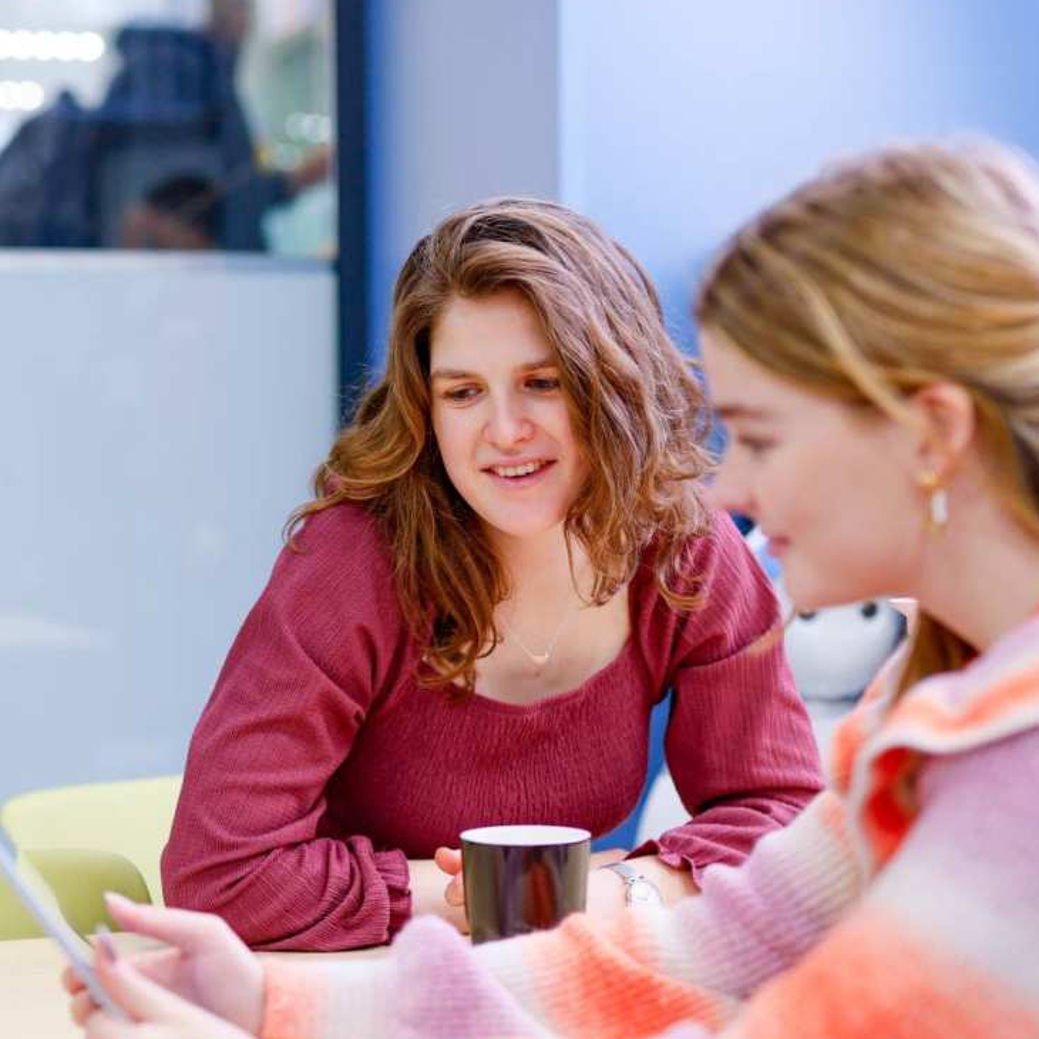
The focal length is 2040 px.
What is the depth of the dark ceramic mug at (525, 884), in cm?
147.1
